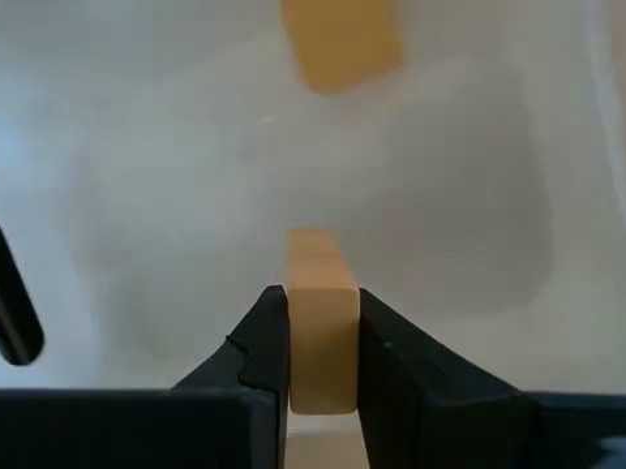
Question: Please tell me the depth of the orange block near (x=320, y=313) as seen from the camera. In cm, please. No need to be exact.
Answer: 9 cm

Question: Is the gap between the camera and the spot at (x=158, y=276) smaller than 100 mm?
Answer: nope

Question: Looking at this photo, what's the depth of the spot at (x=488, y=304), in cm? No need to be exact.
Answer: 16 cm

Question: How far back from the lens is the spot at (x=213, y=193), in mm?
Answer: 169 mm

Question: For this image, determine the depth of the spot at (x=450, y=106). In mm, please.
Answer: 148 mm

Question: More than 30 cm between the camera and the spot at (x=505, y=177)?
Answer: nope

